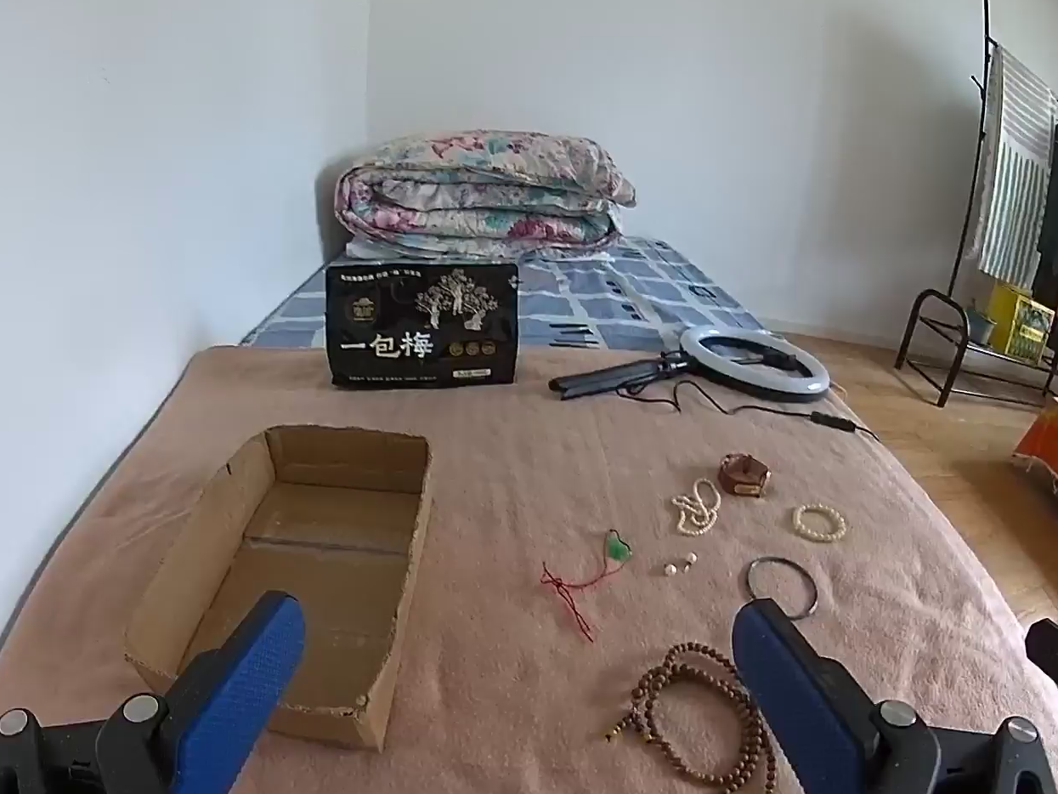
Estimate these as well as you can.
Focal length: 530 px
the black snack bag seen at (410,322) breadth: 0.152 metres
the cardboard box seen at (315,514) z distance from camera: 0.434 metres
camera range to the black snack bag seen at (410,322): 0.609 metres
